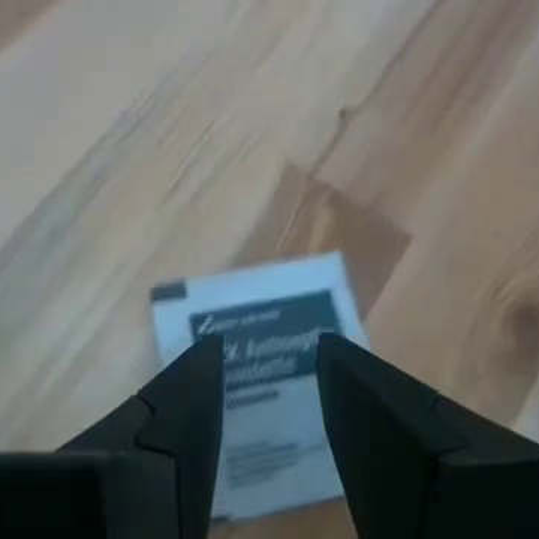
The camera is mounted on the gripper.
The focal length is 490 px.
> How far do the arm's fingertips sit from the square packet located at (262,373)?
1.0 cm
